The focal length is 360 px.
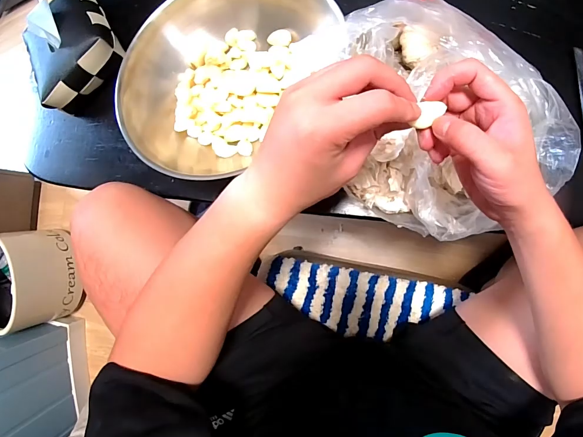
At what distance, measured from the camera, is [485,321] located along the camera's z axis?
14.47 inches

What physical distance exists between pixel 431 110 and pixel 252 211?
0.466ft

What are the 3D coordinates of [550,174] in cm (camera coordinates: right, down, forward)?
(27.2, -6.0, 31.5)

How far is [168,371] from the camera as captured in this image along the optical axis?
0.877 feet

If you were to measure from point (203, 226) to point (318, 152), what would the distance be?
0.380 feet

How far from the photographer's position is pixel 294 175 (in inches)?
9.03

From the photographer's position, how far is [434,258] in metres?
0.760

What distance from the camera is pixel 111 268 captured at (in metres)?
0.326

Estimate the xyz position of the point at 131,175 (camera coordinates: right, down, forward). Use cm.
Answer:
(-21.2, -6.3, 44.5)

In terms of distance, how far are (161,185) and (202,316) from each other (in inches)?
9.30

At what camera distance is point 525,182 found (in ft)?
0.673

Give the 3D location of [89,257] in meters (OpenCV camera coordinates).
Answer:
(-0.208, 0.029, 0.328)

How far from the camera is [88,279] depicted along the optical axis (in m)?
0.336

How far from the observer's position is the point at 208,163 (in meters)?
0.445

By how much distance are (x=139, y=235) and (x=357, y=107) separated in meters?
0.239

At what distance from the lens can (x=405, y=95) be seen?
0.221 metres

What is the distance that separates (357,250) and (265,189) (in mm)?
580
